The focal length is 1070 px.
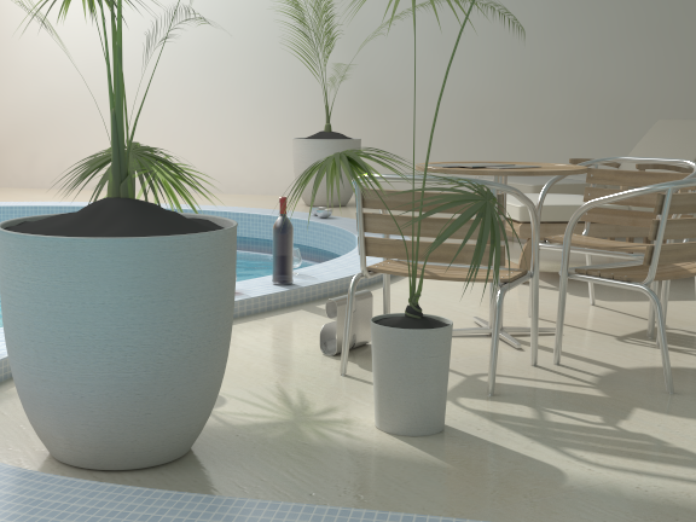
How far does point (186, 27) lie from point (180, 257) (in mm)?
9103

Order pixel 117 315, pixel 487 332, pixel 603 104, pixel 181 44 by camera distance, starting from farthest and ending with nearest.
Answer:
pixel 181 44 → pixel 603 104 → pixel 487 332 → pixel 117 315

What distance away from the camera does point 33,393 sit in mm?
2757

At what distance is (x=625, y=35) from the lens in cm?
1050

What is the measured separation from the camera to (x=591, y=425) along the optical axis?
3378 millimetres

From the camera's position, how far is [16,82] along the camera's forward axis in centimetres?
1182

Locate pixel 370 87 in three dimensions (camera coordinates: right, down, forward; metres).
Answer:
(0.23, -1.79, 11.05)

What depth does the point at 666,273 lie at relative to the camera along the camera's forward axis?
4.09 meters

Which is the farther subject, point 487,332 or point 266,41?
point 266,41

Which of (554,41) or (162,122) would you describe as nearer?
(554,41)

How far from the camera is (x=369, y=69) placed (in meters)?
11.0

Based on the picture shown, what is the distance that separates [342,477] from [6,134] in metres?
10.1

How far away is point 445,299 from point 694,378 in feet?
5.50

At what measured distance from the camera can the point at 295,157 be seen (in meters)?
10.2

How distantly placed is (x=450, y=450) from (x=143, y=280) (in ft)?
3.41

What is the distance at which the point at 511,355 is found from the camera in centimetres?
428

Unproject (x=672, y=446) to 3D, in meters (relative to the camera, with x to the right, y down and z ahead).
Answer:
(0.93, 0.53, 3.20)

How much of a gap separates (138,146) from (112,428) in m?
1.16

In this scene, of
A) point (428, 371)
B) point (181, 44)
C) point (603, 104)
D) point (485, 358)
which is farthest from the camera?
point (181, 44)

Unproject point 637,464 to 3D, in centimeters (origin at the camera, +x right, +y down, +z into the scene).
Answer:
(78, 55, 303)

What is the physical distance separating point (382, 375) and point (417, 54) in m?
8.08

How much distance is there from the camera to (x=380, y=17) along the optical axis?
10.9m

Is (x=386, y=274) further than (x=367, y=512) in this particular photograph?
Yes
